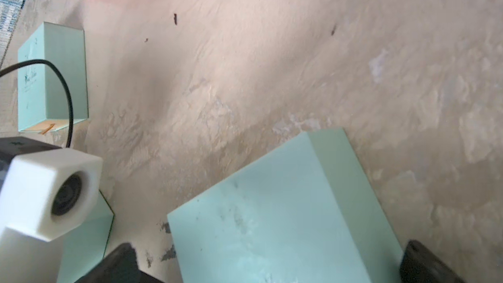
<question>Are the gripper fingertips closer than 2 cm to the box @ (x=289, y=248)?</question>
<answer>yes</answer>
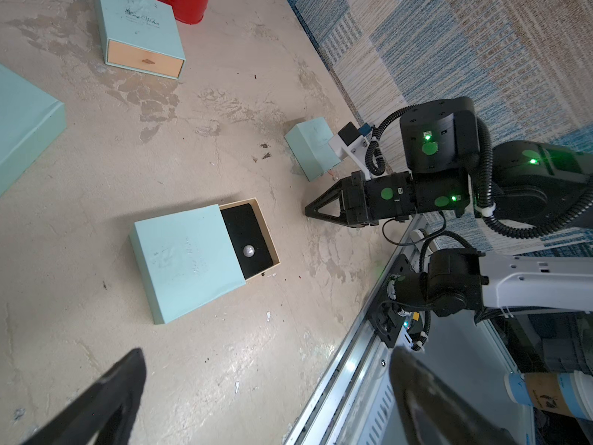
<question>Are the gripper fingertips closer than 63 cm to the box @ (x=141, y=43)?</question>
<answer>yes</answer>
